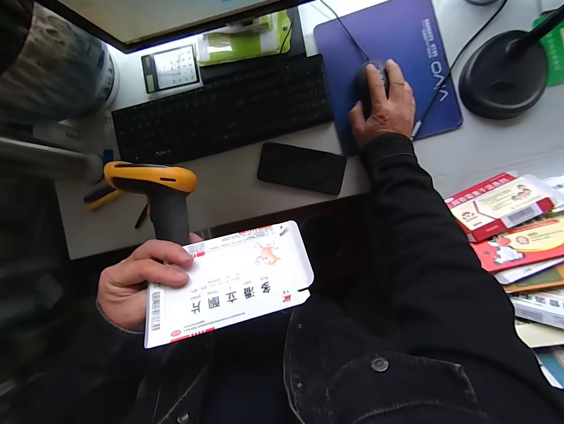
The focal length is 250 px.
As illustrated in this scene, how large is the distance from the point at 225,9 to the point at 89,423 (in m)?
0.55

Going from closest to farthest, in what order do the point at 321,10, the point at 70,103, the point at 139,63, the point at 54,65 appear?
the point at 54,65, the point at 70,103, the point at 321,10, the point at 139,63

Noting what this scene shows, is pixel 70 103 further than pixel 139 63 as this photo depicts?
No

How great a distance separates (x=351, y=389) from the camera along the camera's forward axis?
0.21 m

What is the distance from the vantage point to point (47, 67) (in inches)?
14.06

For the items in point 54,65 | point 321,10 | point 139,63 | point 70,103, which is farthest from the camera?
point 139,63

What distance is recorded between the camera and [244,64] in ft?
1.55

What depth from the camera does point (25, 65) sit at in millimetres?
346

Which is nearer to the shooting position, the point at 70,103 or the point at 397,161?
the point at 397,161

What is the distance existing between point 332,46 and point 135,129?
16.20 inches

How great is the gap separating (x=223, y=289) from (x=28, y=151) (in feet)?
1.62

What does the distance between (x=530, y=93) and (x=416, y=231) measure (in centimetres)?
32.8

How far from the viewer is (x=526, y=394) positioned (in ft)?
0.59

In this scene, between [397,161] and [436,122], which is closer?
[397,161]

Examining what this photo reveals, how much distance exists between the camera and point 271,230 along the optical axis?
28.9 centimetres

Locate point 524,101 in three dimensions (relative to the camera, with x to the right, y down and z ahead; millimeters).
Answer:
(395, -180, 406)

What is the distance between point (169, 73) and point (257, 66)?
183 millimetres

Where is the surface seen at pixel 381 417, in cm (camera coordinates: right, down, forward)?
(7.2, 15.0, 18.1)

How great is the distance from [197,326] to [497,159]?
0.60 m

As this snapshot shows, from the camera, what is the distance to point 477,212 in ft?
1.31

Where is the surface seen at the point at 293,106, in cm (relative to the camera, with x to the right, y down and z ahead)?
(2.1, -19.3, 45.7)

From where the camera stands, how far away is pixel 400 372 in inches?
8.02

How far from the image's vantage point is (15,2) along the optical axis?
0.34 metres
